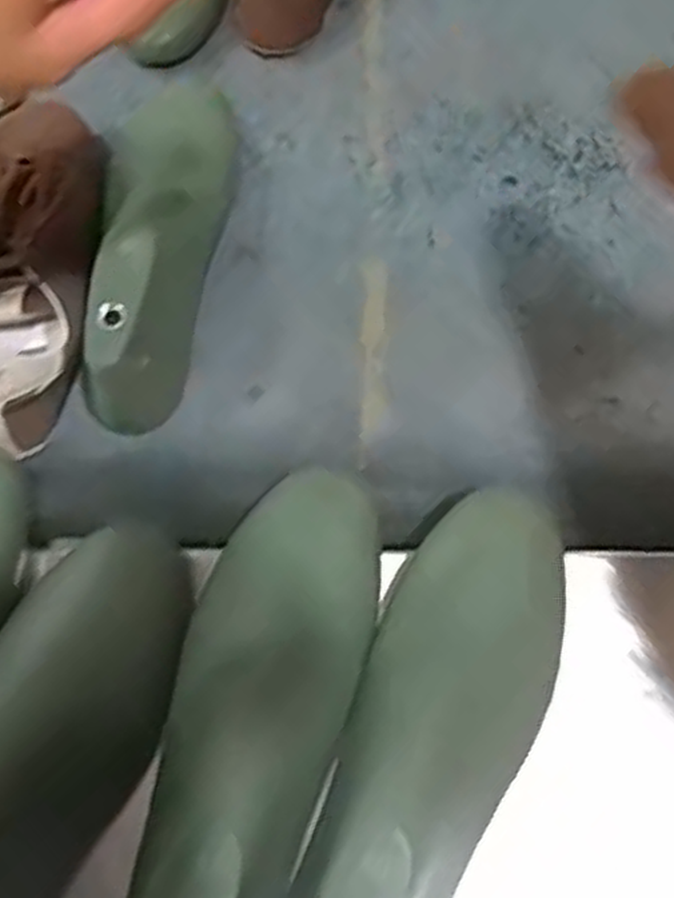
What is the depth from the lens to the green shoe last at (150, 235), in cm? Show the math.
Edge pixels: (187, 80), (131, 435)
Real span parallel to the image plane ≈ 23.0 cm
Span in the image = sqrt((187 - 131)^2 + (435 - 80)^2) = 359 px
Focal length ≈ 880 px
Distance from the camera = focal length * real span / span in the image = 880 * 23.0 / 359 = 56.4 cm
